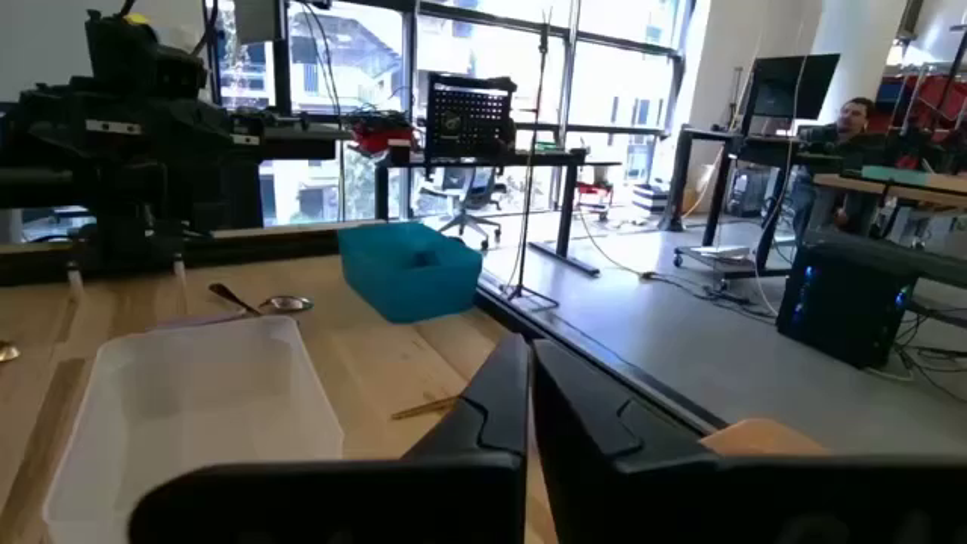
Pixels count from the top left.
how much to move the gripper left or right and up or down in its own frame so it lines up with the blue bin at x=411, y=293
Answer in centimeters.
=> It's 10 cm to the left and 16 cm down in the gripper's frame.
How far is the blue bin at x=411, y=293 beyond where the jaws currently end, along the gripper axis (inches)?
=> 16 in along the approach axis.
